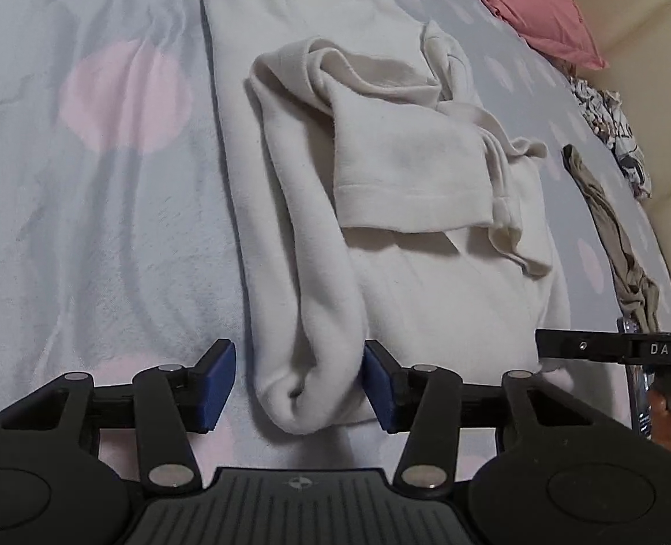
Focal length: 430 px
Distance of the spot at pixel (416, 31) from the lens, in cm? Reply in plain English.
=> In this image, the depth of the spot at pixel (416, 31) is roughly 39.9cm.
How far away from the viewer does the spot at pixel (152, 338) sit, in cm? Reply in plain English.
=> The z-distance from the camera to the spot at pixel (152, 338) is 14.1cm.
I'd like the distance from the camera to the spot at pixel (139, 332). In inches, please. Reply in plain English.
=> Looking through the camera, the spot at pixel (139, 332) is about 5.5in away.
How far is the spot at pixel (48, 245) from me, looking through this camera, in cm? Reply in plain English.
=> From the lens, the spot at pixel (48, 245) is about 12.8cm away.
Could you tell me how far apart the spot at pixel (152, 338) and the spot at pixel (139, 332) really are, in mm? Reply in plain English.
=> From the spot at pixel (152, 338) to the spot at pixel (139, 332) it is 5mm.
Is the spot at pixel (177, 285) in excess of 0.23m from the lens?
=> No
